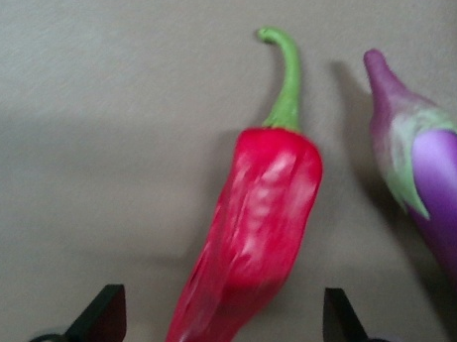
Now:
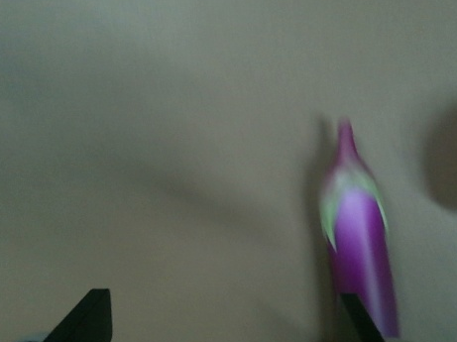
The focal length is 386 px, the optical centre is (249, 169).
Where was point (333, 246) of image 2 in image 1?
[421, 212]
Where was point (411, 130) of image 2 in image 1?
[446, 31]
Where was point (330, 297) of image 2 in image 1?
[431, 274]
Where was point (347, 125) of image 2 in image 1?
[377, 57]
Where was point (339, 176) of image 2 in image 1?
[393, 124]
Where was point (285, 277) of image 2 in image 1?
[367, 275]
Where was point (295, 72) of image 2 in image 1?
[275, 21]
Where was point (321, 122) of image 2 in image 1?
[335, 69]
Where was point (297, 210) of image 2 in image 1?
[350, 189]
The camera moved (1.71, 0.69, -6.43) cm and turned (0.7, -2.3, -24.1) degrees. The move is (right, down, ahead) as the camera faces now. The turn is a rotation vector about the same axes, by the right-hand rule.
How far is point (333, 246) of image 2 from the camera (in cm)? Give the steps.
Match in image 1: (421, 212)
Lens distortion: small
With the camera's turn undone = (421, 212) rotated by (-0.7, 2.3, 24.1) degrees = (405, 289)
Disparity in x = 405 - 333 = 72 px
Pixels from centre = 405 - 249 = 156 px
Depth = (focal length · move right - pixels from centre · move ahead) / disparity = (386 · 1.71 - 156 · (-6.43)) / 72 = (660.06 - (-1003.08)) / 72 = 1663.14 / 72 = 23.1 cm
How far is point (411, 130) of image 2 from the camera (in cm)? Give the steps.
Match in image 1: (446, 31)
Lens distortion: small
With the camera's turn undone = (446, 31) rotated by (-0.7, 2.3, 24.1) degrees = (504, 130)
Disparity in x = 504 - 411 = 93 px
Pixels from centre = 504 - 249 = 255 px
Depth = (focal length · move right - pixels from centre · move ahead) / disparity = (386 · 1.71 - 255 · (-6.43)) / 93 = (660.06 - (-1639.65)) / 93 = 2299.71 / 93 = 24.7 cm
